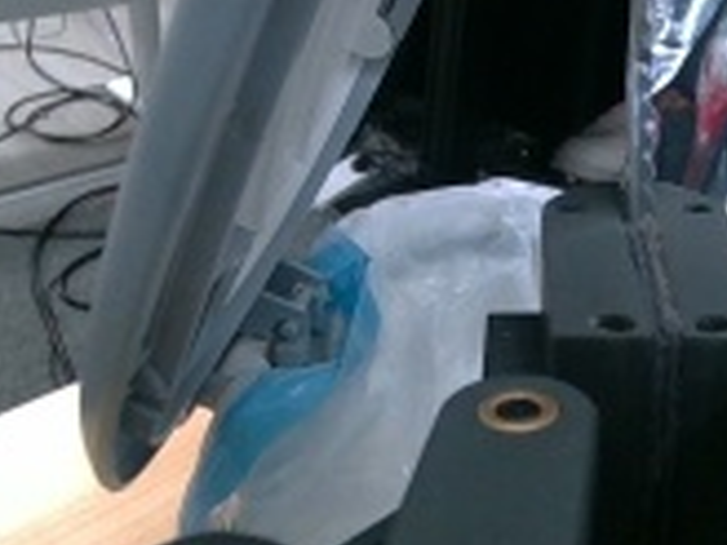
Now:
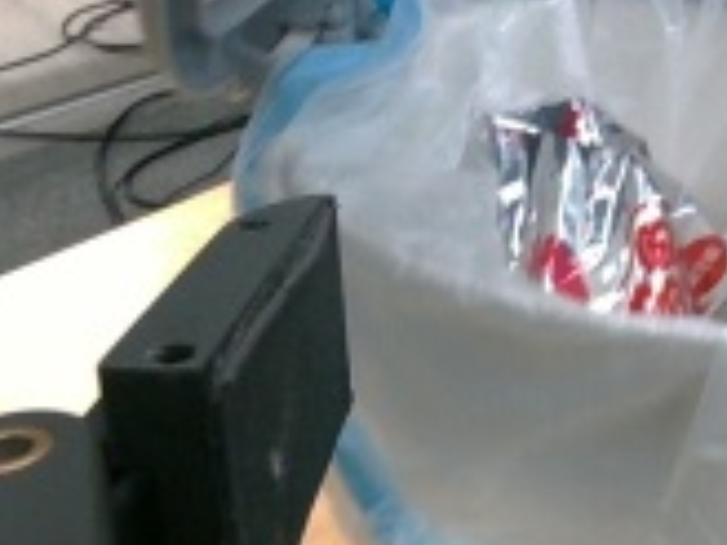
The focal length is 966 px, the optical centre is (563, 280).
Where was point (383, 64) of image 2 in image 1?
[338, 385]
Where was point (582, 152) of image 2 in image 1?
hidden
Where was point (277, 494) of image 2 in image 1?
on the gripper
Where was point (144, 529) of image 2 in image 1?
on the gripper
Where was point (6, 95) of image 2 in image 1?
out of view
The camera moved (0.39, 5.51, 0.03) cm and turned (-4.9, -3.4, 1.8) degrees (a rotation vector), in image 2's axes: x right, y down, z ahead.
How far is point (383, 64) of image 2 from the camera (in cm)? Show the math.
Same point in image 1: (338, 385)
Lens distortion: small
Corrected for the turn = (338, 385) rotated by (4.9, 3.4, -1.8) degrees = (401, 307)
Disparity in y = 307 - 64 = 243 px
Pixels from centre = 307 - 280 = 27 px
Depth = (focal length * move down - pixels from centre * move ahead) / disparity = (966 * 5.51 - 27 * 0.03) / 243 = (5322.66 - 0.81) / 243 = 5321.85 / 243 = 21.9 cm
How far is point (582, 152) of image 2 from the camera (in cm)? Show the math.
Same point in image 1: hidden, so can't triangulate
Depth by eye ≈ 28.6 cm
